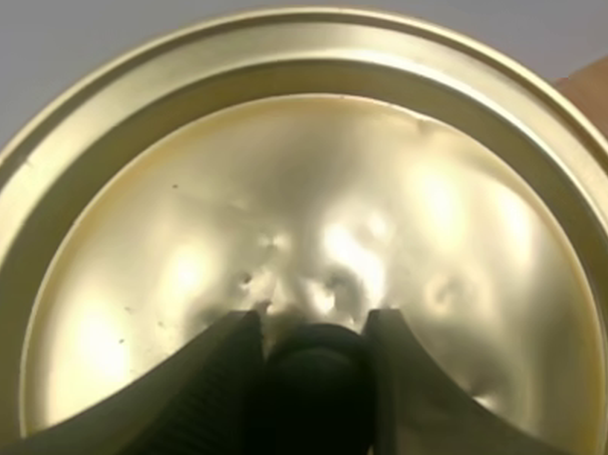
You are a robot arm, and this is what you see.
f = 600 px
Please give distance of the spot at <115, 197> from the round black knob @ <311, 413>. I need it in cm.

8.2 cm.

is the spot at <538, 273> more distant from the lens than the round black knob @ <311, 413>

Yes.

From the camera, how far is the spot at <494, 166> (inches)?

6.0 in.

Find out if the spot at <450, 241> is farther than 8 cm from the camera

Yes.

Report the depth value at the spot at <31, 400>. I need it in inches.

6.1 in.

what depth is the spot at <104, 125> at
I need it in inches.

6.1 in.

